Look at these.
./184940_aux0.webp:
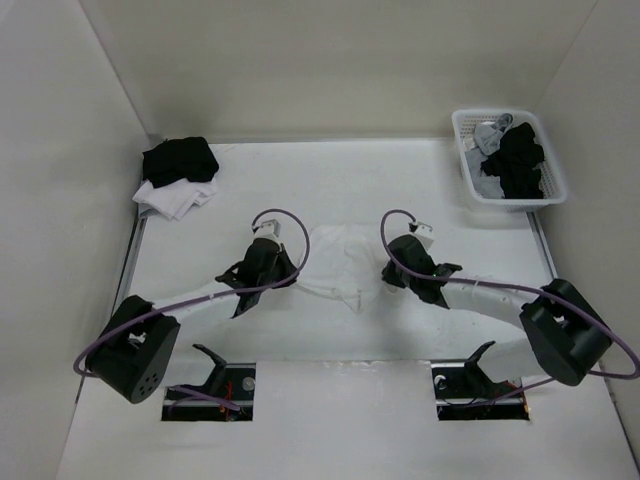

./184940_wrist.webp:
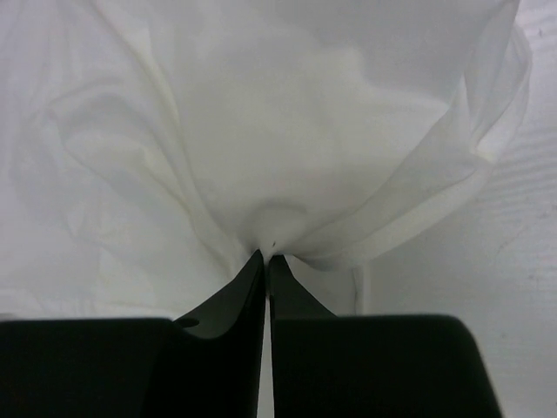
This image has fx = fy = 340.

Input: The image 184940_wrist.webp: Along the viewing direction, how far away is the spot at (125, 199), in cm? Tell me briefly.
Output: Depth: 19 cm.
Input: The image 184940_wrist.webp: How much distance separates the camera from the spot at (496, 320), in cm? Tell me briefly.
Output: Depth: 14 cm.
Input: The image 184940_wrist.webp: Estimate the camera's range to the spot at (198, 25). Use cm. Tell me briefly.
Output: Depth: 16 cm.
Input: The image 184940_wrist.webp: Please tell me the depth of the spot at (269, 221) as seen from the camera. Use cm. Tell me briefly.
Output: 16 cm from the camera.
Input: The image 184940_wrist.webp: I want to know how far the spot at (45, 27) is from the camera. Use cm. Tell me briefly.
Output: Close to 20 cm.
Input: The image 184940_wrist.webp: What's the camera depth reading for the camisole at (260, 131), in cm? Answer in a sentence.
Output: That's 16 cm.
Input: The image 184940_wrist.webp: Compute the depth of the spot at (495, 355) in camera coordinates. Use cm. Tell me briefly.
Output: Around 14 cm.
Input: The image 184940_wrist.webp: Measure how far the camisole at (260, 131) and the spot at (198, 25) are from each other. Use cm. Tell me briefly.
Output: Just about 6 cm.
